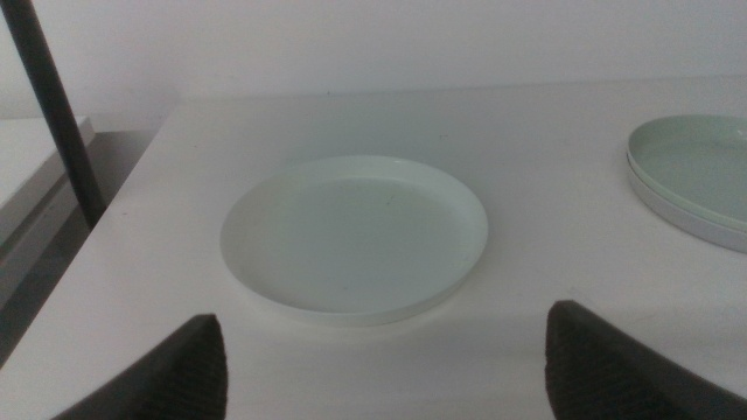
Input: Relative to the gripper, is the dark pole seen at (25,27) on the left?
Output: yes
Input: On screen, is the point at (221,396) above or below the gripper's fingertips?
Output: below
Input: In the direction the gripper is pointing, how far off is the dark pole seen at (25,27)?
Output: 272 millimeters
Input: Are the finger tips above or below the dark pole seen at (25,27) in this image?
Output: below
